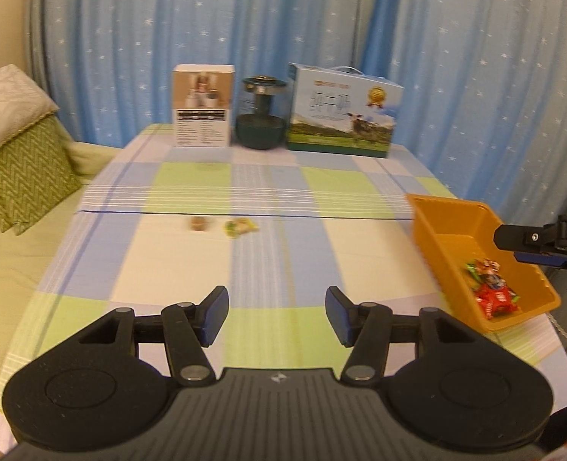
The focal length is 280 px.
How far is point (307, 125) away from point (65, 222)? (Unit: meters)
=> about 0.909 meters
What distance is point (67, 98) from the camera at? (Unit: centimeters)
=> about 93.4 centimeters
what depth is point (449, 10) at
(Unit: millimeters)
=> about 556 millimeters
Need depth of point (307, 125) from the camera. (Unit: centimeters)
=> about 63.7 centimeters
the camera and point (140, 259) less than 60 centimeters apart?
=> yes
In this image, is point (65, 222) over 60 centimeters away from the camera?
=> yes
